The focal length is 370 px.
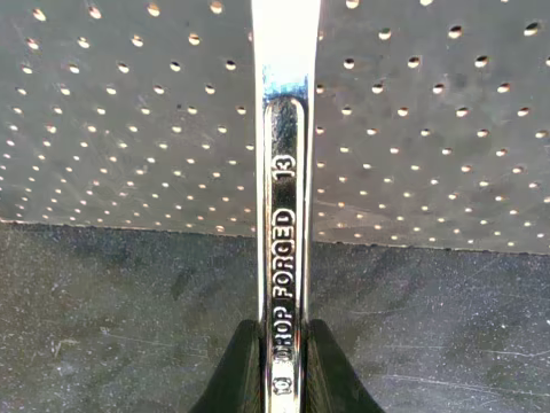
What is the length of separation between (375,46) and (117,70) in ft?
0.39

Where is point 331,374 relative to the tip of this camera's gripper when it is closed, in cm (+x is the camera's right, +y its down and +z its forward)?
(1.1, -0.5, -2.7)

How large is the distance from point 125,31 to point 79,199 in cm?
16.5

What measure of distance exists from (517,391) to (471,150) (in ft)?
0.50

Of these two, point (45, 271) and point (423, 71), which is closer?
point (423, 71)

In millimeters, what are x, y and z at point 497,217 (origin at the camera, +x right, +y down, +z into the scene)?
(139, 7, 231)

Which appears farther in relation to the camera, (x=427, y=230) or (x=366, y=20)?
(x=427, y=230)

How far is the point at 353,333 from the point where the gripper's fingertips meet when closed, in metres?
0.17

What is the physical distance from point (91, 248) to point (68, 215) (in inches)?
1.30

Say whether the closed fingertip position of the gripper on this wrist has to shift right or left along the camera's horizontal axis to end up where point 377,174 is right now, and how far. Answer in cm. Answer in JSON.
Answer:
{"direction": "right", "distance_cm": 5.9}

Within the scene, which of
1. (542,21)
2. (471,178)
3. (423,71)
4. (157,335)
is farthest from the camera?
(157,335)

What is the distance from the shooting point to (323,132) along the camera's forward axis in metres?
0.19

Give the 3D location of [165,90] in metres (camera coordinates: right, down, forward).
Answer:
(-0.053, -0.057, 0.180)

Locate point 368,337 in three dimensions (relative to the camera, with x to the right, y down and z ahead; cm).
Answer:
(6.2, 8.8, 24.7)

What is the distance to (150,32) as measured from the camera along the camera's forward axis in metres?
0.15

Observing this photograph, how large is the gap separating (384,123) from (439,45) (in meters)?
0.04

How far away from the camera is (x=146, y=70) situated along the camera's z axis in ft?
0.56

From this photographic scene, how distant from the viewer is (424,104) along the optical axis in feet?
0.55

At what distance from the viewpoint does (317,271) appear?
0.27 meters

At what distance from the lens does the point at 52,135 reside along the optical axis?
0.22 meters

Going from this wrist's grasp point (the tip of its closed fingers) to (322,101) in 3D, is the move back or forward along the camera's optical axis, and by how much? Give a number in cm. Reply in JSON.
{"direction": "forward", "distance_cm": 7.8}

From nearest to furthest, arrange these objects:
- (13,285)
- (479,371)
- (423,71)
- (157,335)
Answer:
(423,71) → (479,371) → (157,335) → (13,285)

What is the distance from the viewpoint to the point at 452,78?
0.509 feet

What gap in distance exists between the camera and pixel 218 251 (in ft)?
0.96

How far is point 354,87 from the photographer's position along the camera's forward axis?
0.541 feet

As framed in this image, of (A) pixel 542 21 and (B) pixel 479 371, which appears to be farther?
(B) pixel 479 371

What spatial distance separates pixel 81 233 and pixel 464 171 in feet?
0.96
